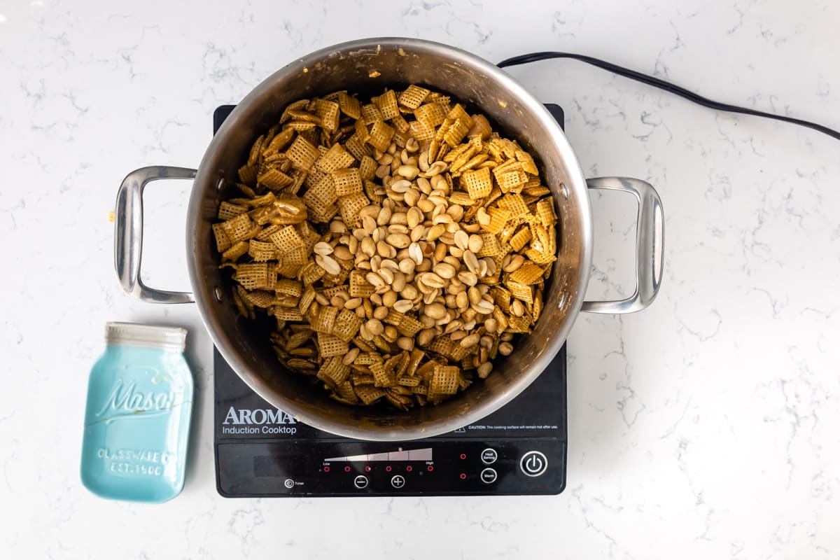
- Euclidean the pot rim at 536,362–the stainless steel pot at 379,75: 25.8 cm.
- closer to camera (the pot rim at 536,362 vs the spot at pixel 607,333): The pot rim at 536,362.
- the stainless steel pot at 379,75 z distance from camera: 66.4 cm.
